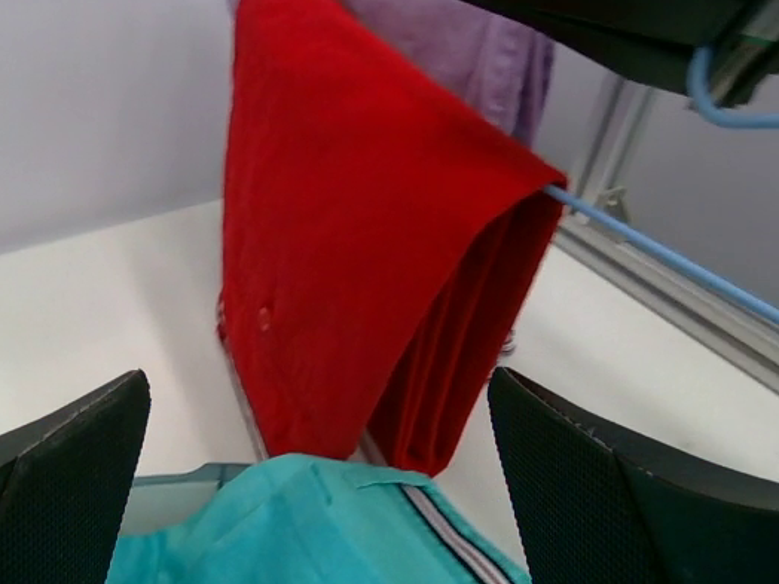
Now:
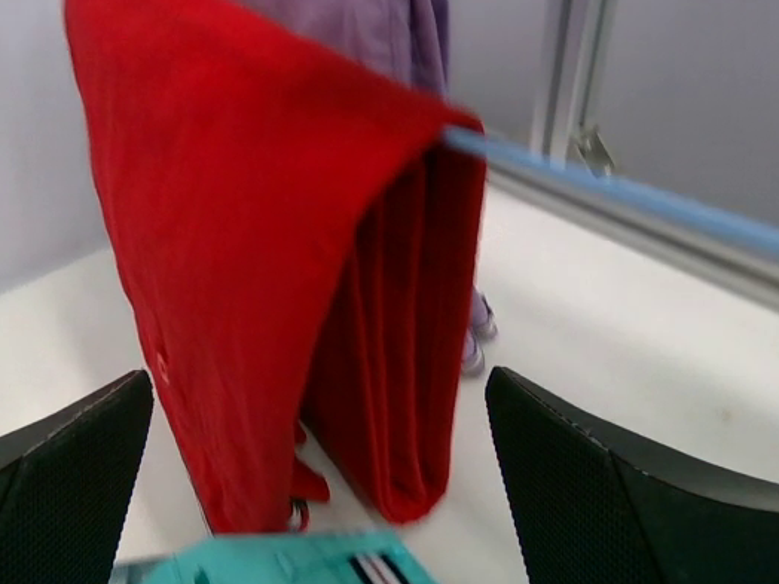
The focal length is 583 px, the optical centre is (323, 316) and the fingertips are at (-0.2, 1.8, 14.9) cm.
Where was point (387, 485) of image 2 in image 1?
[405, 448]
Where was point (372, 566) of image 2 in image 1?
[414, 494]
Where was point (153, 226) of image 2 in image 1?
[292, 210]
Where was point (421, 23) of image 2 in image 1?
[530, 95]
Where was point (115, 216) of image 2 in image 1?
[251, 193]
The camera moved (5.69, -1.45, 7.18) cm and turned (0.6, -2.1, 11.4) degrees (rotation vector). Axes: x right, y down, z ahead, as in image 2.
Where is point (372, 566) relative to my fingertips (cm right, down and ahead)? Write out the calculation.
In image 1: (414, 494)
Lens distortion: small
With the camera's turn undone = (414, 494) rotated by (-0.6, 2.1, -11.4) degrees = (471, 478)
Shift in x = 471 - 372 = 99 px
Pixels from centre = 471 - 323 = 148 px
Depth = (focal length · move right - pixels from centre · move ahead) / shift = (583 · 5.69 - 148 · 7.18) / 99 = (3317.27 - 1062.64) / 99 = 2254.63 / 99 = 22.8 cm
Right of the camera = (x - centre x) · depth / focal length = (372 - 323) · 22.8 / 583 = 1.9 cm
Down from the camera = (y - centre y) · depth / focal length = (566 - 316) · 22.8 / 583 = 9.8 cm
From the fingertips = (right, down, depth) - fingertips = (1.9, 9.8, 22.8) - (-0.2, 1.8, 14.9) = (2.1, 8.0, 7.9) cm
Between the fingers? no
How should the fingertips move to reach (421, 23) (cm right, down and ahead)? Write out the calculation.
In image 1: (530, 95)
Lens distortion: small
With the camera's turn undone = (530, 95) rotated by (-0.6, 2.1, -11.4) degrees = (505, 60)
Shift in x = 505 - 421 = 84 px
Pixels from centre = 505 - 323 = 182 px
Depth = (focal length · move right - pixels from centre · move ahead) / shift = (583 · 5.69 - 182 · 7.18) / 84 = (3317.27 - 1306.76) / 84 = 2010.51 / 84 = 23.9 cm
Right of the camera ≈ 4.1 cm
Down from the camera ≈ -12.2 cm
From the fingertips = (right, down, depth) - fingertips = (4.1, -12.2, 23.9) - (-0.2, 1.8, 14.9) = (4.3, -14.0, 9.0) cm
Between the fingers? no
